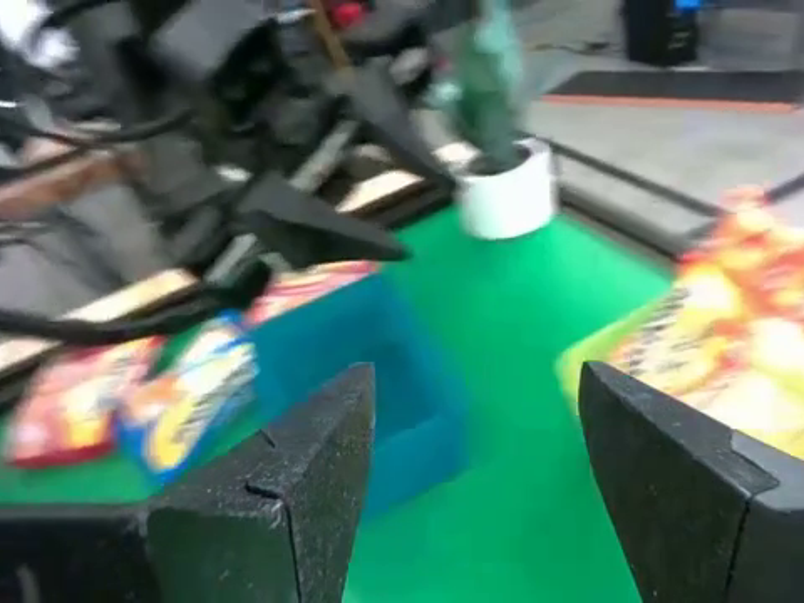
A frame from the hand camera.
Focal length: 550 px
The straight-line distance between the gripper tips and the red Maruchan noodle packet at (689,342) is 27.1 centimeters.
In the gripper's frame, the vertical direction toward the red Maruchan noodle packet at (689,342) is down.
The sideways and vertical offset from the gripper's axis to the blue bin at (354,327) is 8.7 centimeters left and 14.0 centimeters down.
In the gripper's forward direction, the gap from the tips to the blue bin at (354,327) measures 35.5 centimeters.
